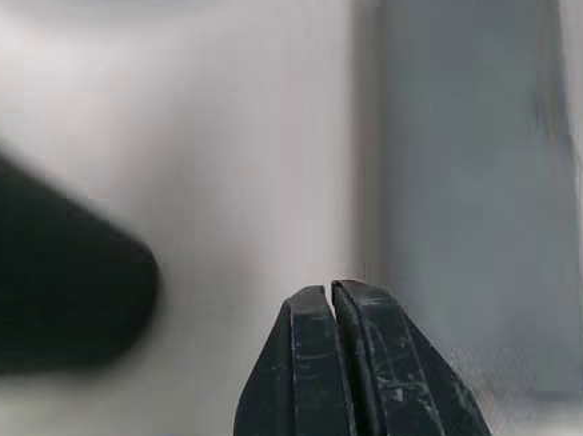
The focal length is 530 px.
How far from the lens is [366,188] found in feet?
0.590

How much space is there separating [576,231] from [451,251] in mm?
35

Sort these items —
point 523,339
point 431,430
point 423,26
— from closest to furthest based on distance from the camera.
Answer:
1. point 431,430
2. point 523,339
3. point 423,26

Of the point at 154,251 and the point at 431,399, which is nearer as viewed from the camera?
the point at 431,399

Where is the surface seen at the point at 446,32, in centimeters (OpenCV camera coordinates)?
(5.0, -5.9, 17.2)

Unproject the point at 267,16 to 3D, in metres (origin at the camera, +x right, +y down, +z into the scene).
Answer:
(-0.009, -0.079, 0.209)

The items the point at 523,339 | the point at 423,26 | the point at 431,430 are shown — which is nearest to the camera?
the point at 431,430

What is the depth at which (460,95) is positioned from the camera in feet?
0.542

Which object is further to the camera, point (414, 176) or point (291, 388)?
point (414, 176)

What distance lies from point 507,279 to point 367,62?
0.092 metres

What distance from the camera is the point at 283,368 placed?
0.069m

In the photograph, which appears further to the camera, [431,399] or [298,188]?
[298,188]

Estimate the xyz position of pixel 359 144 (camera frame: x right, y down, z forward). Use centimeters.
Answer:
(2.4, -2.5, 18.5)

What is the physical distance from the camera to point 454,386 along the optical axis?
66 millimetres

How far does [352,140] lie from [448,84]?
1.44 inches

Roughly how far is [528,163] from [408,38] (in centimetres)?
5.7

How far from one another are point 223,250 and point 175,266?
19 mm

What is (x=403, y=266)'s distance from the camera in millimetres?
157

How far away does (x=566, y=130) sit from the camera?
0.512 ft

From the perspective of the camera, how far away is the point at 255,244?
7.40 inches

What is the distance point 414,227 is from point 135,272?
0.305 ft

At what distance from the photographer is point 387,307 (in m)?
0.079

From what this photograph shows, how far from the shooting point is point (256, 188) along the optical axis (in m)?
0.193
